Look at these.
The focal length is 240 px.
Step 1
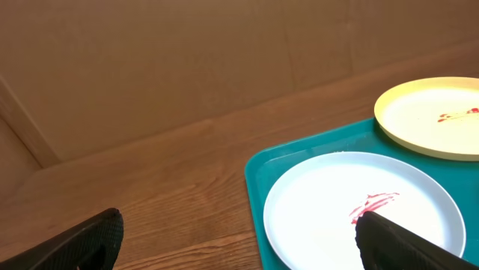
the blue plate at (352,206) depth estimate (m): 0.276
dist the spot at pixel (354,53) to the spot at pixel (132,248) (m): 0.613
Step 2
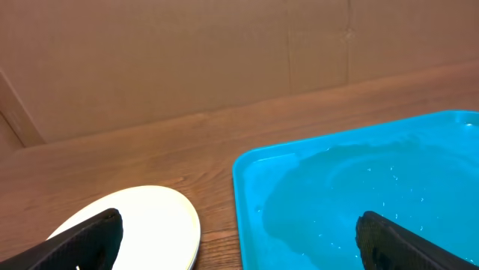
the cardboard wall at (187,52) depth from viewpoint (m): 0.561
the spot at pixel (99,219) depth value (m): 0.081
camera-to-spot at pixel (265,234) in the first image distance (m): 0.278
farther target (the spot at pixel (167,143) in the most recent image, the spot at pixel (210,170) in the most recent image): spot at pixel (167,143) in the most recent image
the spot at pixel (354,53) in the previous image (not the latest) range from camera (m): 0.592
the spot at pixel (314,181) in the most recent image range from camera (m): 0.336
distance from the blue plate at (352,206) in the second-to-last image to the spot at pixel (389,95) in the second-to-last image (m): 0.226
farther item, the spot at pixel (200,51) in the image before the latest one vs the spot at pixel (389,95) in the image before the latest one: spot at pixel (200,51) in the image before the latest one
